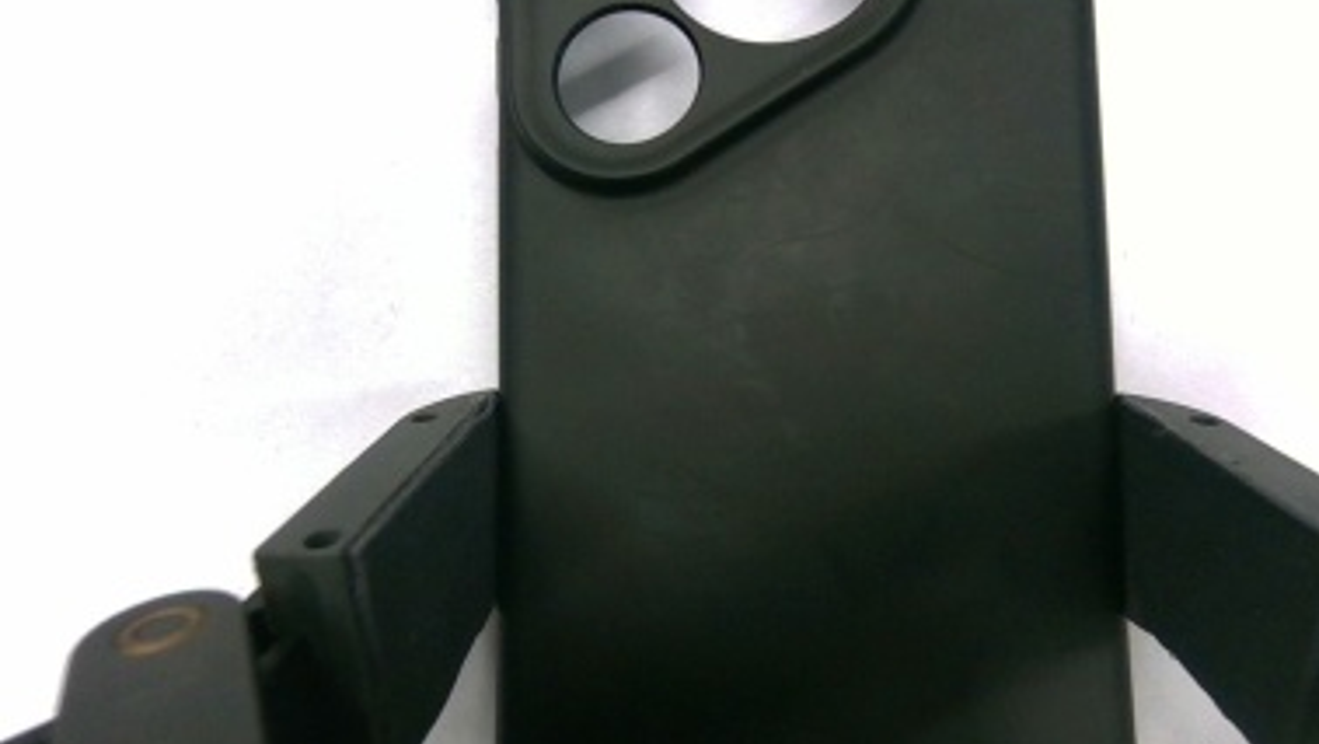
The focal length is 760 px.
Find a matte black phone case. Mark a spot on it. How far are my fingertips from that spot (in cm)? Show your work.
Where the fingertips would meet: at (808, 424), depth: about 11.2 cm
Matte black phone case: at (807, 539), depth: about 8.9 cm
Ahead = object depth - fingertip depth = 8.9 - 11.2 = -2.3 cm
Right of the fingertips: about -0.2 cm
Down from the fingertips: about 1.2 cm
Total distance = sqrt(ahead^2 + right^2 + down^2) = sqrt((-2.3)^2 + (-0.2)^2 + 1.2^2) = 2.6 cm
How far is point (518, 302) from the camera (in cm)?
8.9
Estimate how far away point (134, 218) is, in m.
0.117
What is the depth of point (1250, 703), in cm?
6.9
